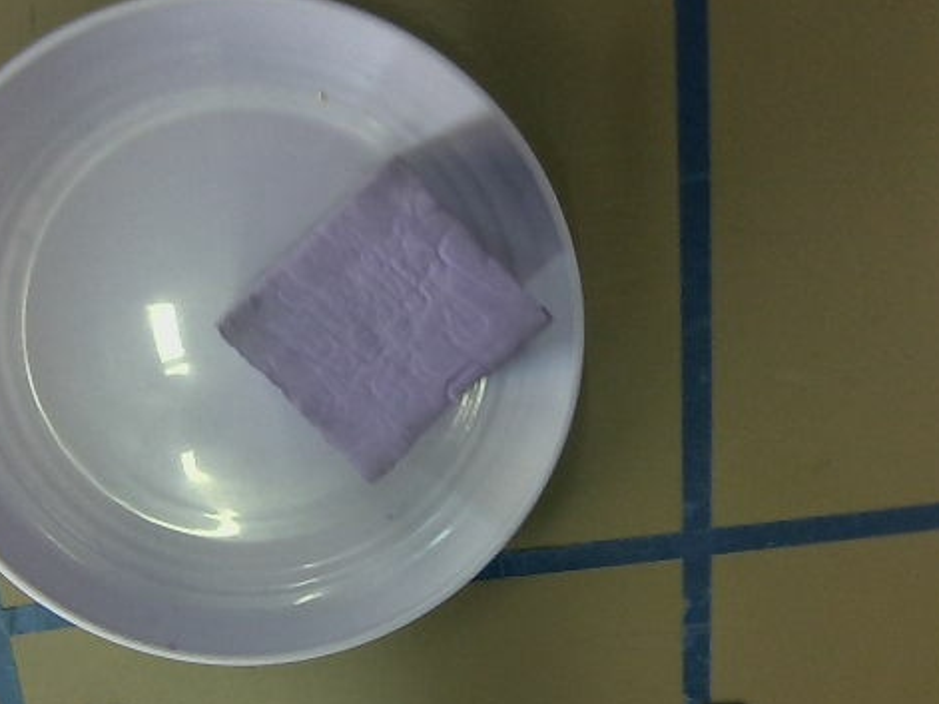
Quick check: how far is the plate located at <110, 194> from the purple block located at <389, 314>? 10 centimetres
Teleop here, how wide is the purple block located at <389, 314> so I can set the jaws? 6 centimetres
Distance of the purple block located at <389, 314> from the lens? 23 centimetres
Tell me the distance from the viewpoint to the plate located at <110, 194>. 27 centimetres
